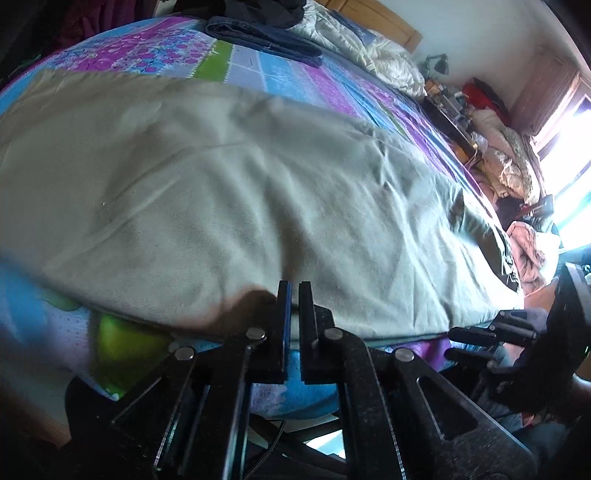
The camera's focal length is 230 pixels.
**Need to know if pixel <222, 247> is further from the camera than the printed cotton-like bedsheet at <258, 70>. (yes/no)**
No.

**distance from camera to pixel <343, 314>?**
Looks like 136 mm.

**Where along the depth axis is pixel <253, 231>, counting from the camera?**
It's roughly 136 mm from the lens.

